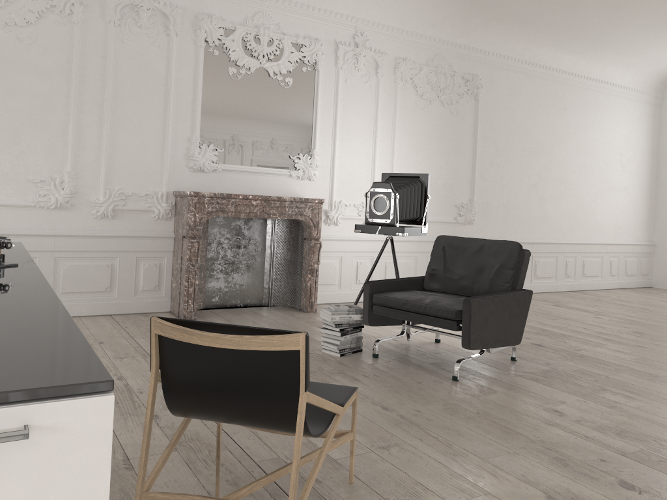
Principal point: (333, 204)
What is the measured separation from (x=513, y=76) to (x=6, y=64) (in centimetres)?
649

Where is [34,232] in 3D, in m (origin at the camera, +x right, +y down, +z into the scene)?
(-2.71, 0.26, 5.21)

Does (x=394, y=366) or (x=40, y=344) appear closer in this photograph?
(x=40, y=344)

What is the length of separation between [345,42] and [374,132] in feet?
3.73

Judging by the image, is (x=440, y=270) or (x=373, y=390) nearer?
(x=373, y=390)

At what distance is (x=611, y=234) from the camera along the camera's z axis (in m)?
9.76

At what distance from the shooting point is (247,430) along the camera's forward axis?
9.69 ft

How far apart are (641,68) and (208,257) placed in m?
7.95

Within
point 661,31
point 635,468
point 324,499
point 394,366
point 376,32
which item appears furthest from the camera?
point 661,31

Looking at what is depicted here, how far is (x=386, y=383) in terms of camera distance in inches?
152

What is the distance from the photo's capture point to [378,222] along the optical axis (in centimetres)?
520

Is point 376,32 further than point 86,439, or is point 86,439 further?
point 376,32

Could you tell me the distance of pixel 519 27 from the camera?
8.01 m

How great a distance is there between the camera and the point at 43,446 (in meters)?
0.83

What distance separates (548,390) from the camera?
3895 mm

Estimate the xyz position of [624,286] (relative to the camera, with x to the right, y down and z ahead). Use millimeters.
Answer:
(5033, 1420, 9943)

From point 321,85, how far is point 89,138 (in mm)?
2644

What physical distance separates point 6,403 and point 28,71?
5149 mm

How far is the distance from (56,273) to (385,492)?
162 inches

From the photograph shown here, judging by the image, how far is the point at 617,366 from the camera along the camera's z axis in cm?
463

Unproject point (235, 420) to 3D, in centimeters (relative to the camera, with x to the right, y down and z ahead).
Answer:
(-34, 75, 199)

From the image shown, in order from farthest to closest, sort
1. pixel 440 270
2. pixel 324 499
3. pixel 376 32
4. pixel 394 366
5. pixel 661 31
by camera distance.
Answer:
1. pixel 661 31
2. pixel 376 32
3. pixel 440 270
4. pixel 394 366
5. pixel 324 499

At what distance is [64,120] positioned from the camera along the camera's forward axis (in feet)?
17.6
